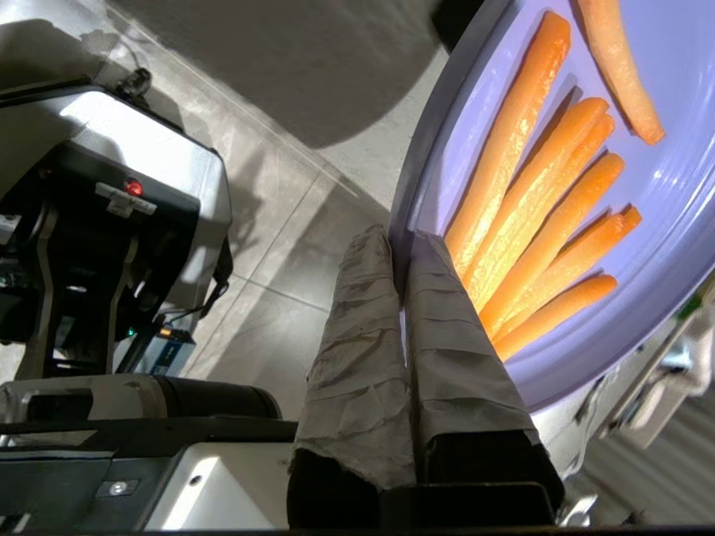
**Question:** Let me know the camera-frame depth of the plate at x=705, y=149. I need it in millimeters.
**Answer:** It's 204 mm away.

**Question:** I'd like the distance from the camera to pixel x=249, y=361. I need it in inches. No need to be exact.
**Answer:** Somewhere near 59 in.

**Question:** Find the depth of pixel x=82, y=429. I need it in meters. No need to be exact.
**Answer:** Pixel x=82, y=429 sits about 0.34 m away.

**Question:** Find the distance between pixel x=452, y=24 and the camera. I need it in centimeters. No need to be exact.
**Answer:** Roughly 29 cm from the viewpoint.

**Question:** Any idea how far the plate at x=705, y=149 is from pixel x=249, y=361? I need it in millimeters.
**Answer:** roughly 1420 mm

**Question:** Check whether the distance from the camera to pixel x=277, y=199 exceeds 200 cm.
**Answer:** no

